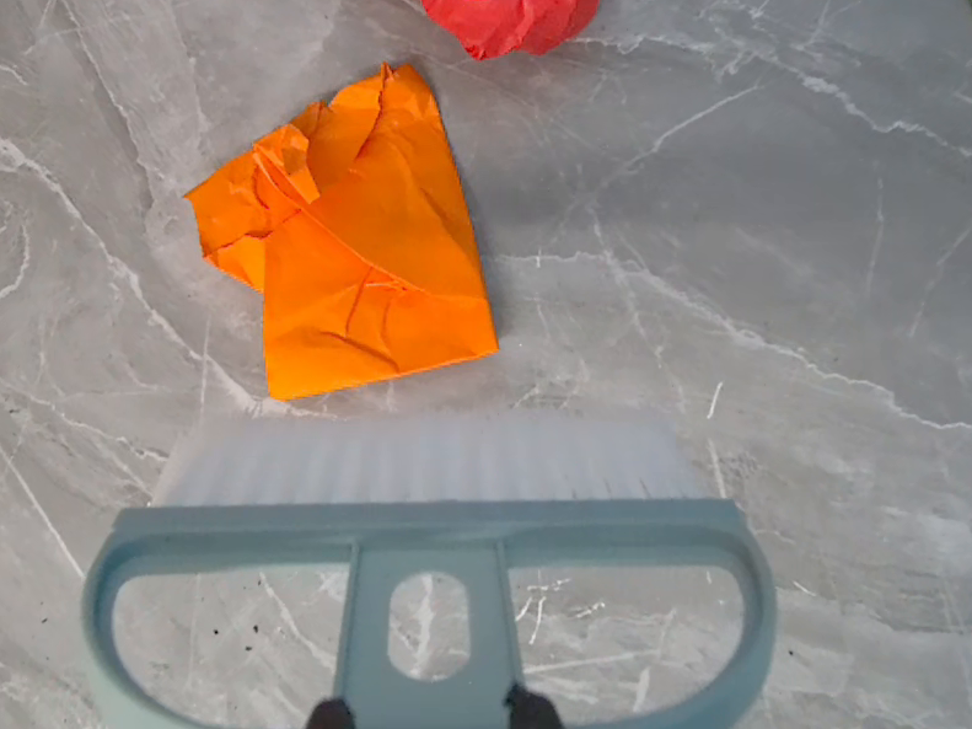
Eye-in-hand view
- Quick check: the orange paper scrap located at (332, 216) wider than 4 cm?
- yes
- How far from the camera would you say the orange paper scrap located at (332, 216) is? Tell me briefly.
- The camera is 28.7 cm from the orange paper scrap located at (332, 216).
